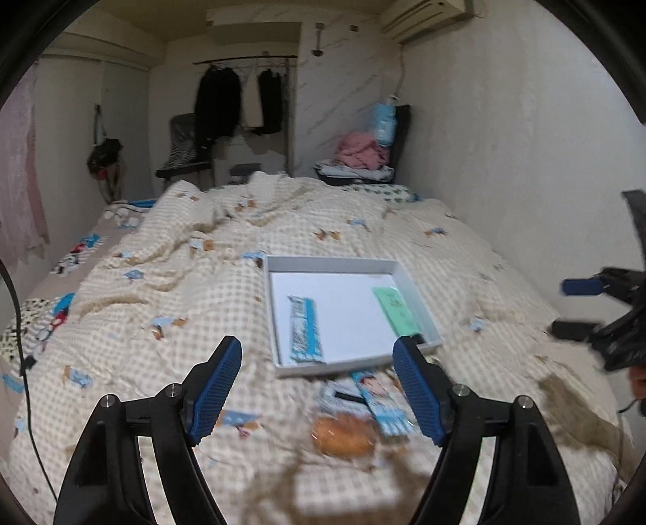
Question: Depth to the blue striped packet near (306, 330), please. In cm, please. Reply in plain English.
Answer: In camera coordinates, the blue striped packet near (306, 330) has a depth of 32.7 centimetres.

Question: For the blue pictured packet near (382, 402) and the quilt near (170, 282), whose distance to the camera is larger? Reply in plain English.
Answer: When the blue pictured packet near (382, 402) and the quilt near (170, 282) are compared by camera distance, the farther is the quilt.

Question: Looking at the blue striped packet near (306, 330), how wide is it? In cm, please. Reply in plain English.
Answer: Width-wise, the blue striped packet near (306, 330) comes in at 3.6 centimetres.

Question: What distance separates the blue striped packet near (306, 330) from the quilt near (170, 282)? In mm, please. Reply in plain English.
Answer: The straight-line distance between the blue striped packet near (306, 330) and the quilt near (170, 282) is 282 millimetres.

